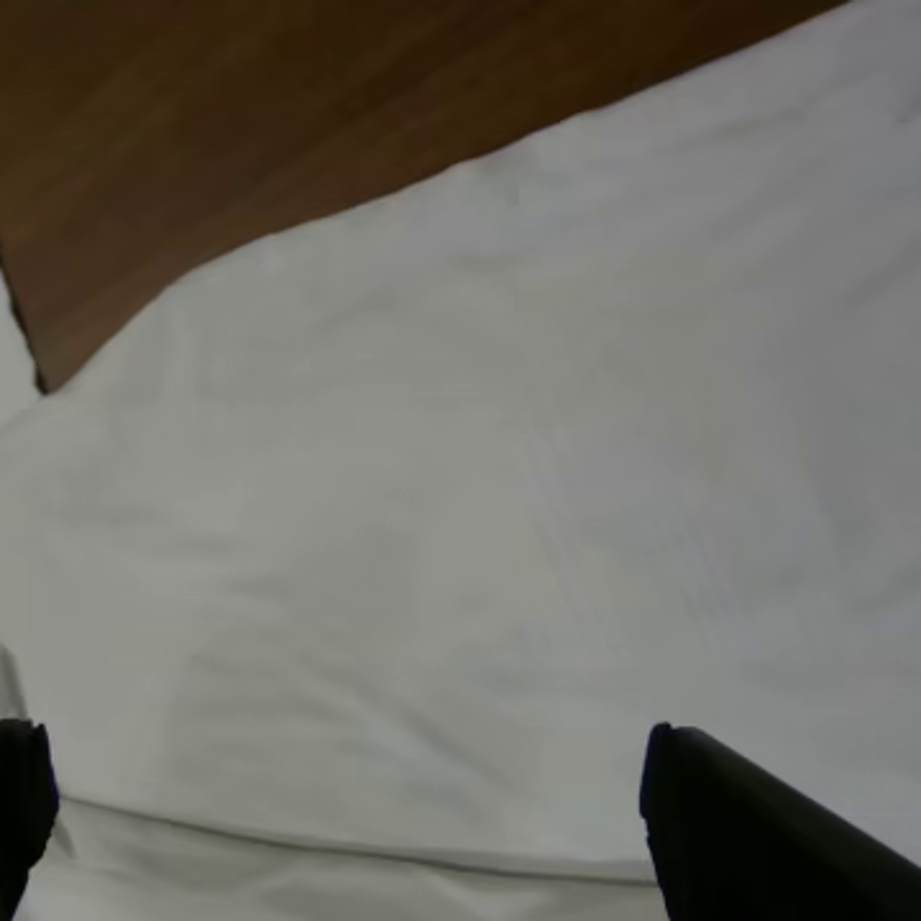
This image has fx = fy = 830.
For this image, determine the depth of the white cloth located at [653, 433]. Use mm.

256 mm

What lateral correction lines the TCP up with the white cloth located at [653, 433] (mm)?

right 93 mm

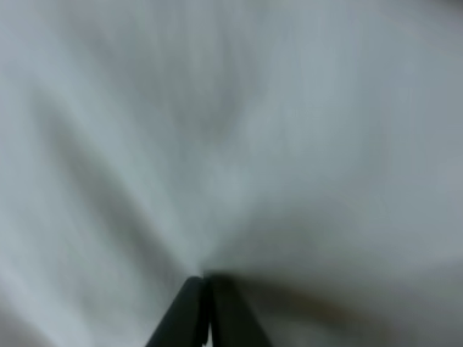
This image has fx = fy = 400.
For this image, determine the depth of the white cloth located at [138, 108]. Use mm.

103 mm

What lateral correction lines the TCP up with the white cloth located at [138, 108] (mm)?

left 19 mm

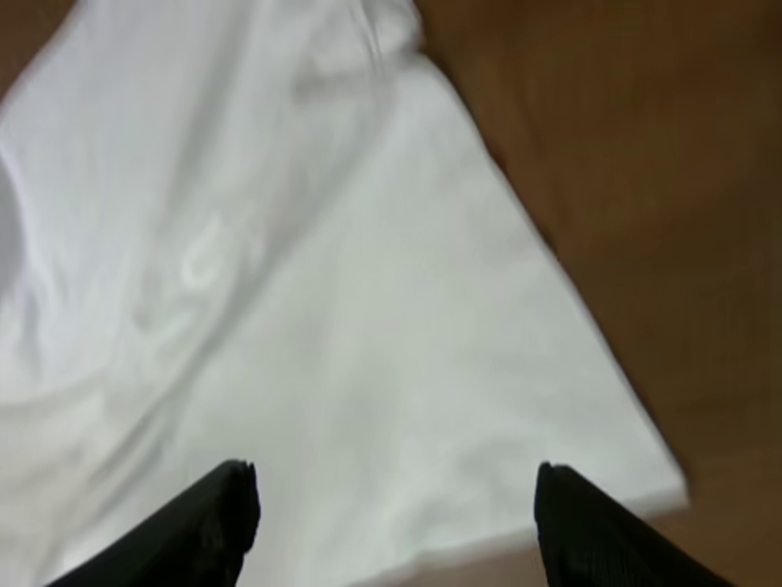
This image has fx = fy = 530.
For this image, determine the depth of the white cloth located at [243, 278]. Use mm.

316 mm

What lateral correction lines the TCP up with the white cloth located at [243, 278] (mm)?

left 93 mm

